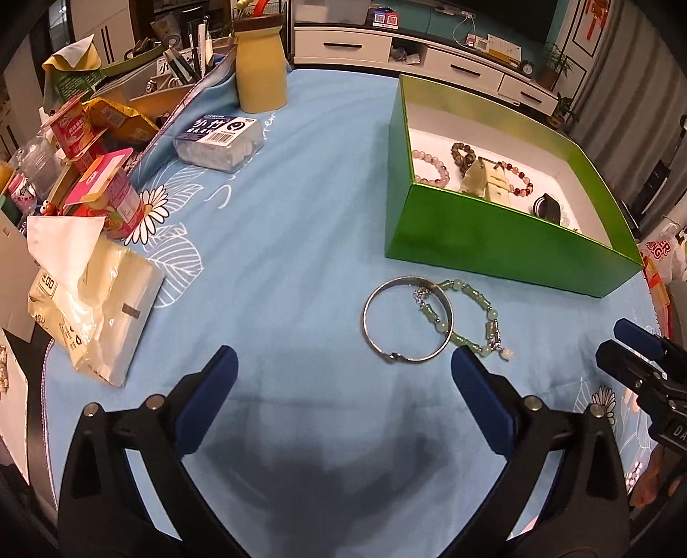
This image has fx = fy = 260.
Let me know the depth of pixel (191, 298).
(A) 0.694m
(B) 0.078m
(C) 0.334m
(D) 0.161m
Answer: (D) 0.161m
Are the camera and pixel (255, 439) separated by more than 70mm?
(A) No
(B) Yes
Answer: (B) Yes
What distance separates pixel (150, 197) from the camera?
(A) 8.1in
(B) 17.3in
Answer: (A) 8.1in
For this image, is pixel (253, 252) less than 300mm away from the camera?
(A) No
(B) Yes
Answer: (B) Yes
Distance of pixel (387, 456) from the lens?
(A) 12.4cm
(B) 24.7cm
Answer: (A) 12.4cm
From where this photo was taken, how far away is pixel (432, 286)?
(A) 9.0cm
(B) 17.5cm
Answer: (B) 17.5cm
